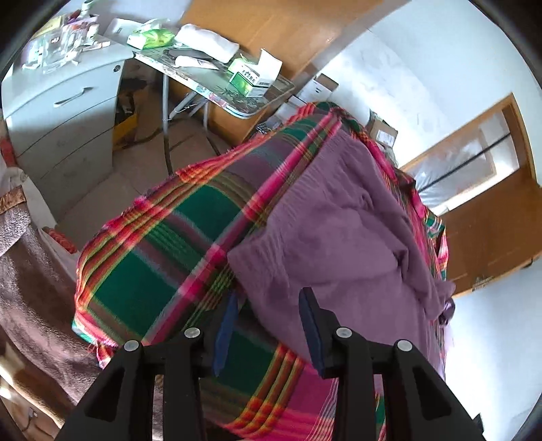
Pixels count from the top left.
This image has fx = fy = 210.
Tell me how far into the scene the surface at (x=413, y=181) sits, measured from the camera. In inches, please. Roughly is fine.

The depth is 20 in.

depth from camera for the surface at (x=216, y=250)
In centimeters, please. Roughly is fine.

13 cm or so.

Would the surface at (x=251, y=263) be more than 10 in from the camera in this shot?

nope

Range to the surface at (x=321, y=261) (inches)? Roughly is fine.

Its depth is about 6 in.

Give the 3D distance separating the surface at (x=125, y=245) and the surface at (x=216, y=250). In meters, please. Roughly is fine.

It comes to 0.06 m.

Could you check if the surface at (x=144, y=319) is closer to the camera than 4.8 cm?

nope

